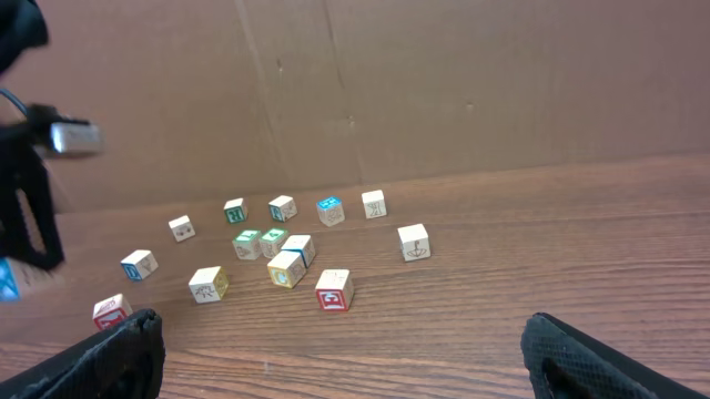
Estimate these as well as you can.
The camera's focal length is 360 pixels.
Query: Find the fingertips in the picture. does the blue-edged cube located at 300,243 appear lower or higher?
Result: higher
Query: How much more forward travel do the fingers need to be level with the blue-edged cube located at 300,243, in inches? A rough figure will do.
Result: 12 inches
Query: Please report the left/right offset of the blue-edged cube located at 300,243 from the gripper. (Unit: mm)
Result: left 67 millimeters
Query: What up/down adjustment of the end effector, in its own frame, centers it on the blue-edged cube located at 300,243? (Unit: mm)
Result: down 167 millimeters
